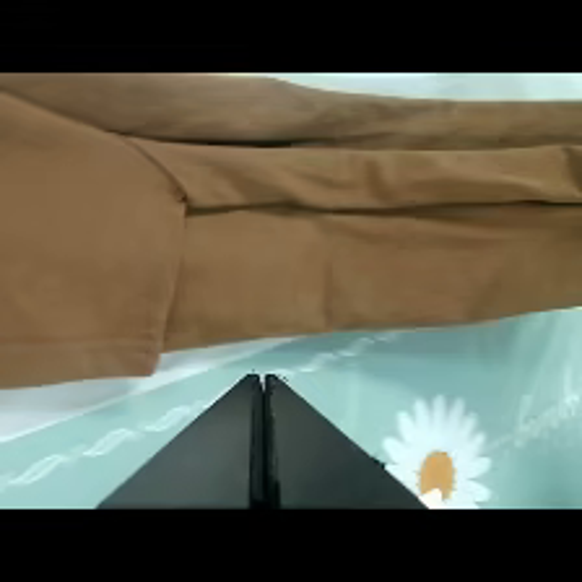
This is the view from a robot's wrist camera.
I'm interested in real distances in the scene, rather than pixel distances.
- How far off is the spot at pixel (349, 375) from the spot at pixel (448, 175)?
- 14.7 cm
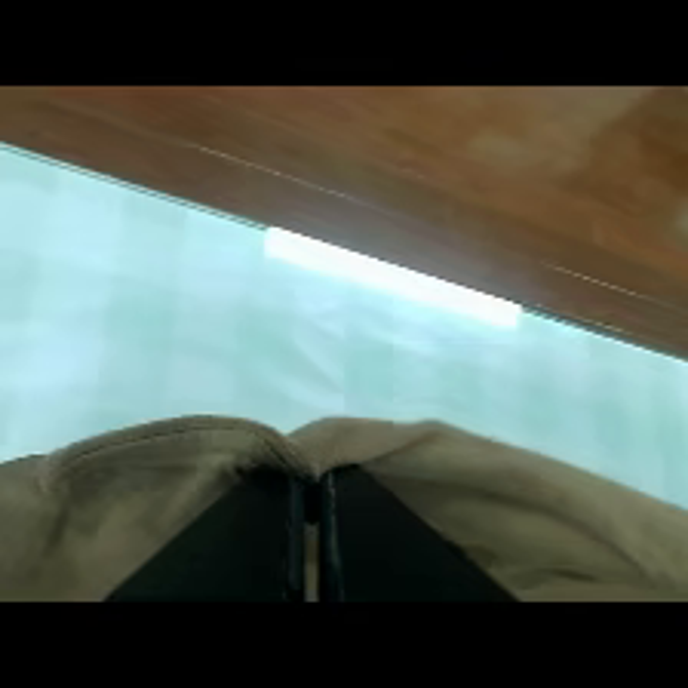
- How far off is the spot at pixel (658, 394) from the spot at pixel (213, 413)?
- 39.7 cm
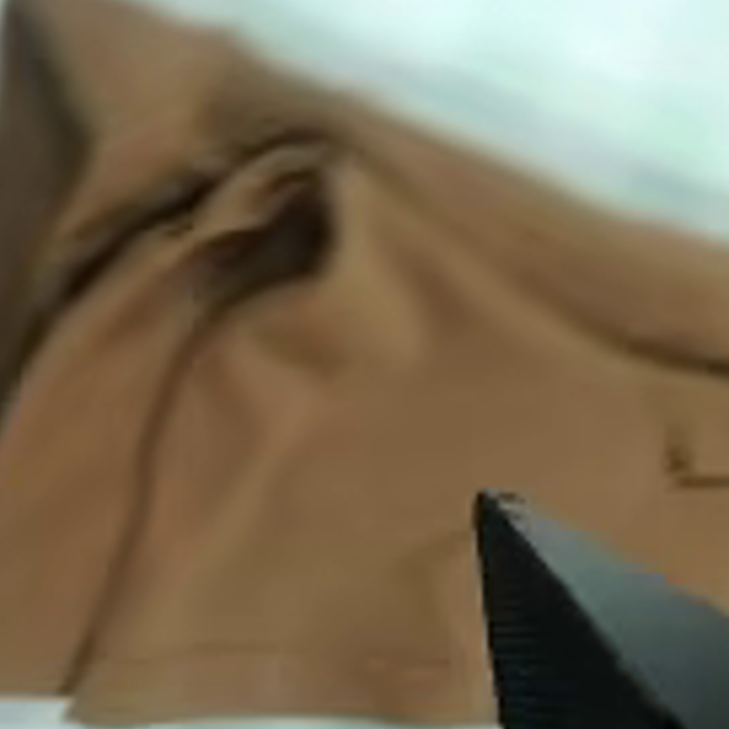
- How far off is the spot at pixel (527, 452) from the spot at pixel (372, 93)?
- 12.3 cm
